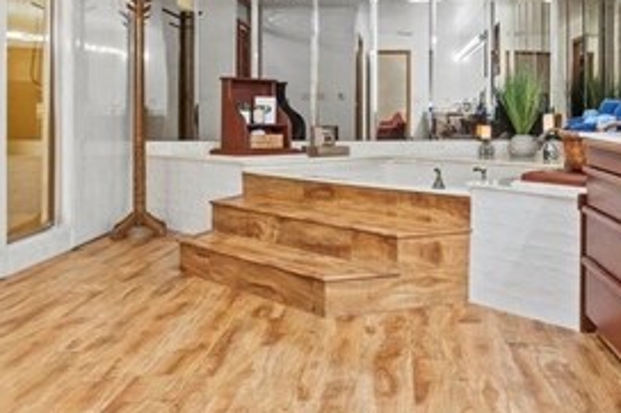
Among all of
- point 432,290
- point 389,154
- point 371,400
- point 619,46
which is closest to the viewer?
point 371,400

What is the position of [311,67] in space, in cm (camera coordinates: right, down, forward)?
(3, -131, 688)

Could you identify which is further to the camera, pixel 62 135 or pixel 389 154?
pixel 389 154

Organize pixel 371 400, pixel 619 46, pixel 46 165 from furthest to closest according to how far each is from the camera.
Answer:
1. pixel 46 165
2. pixel 619 46
3. pixel 371 400

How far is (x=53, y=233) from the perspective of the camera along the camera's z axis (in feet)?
17.6

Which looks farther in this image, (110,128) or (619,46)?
(110,128)

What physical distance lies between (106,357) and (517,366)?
1.63m

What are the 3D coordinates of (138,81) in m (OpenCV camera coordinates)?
(-1.32, -1.01, 6.03)

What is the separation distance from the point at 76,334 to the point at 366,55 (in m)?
4.18

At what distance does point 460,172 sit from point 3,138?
3466 mm

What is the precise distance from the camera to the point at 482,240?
145 inches

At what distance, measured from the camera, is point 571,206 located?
315cm

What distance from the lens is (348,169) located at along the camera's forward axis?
622 centimetres

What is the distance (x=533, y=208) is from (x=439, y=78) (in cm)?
358

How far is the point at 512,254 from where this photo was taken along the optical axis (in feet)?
11.5

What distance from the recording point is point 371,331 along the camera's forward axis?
134 inches

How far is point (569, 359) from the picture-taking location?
9.42 feet

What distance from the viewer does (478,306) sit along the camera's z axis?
3678 mm

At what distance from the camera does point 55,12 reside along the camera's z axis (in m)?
5.34

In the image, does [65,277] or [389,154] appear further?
[389,154]

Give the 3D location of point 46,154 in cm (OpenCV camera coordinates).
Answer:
(-177, -39, 544)

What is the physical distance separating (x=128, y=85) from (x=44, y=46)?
46.6 inches

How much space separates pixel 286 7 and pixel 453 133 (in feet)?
6.45
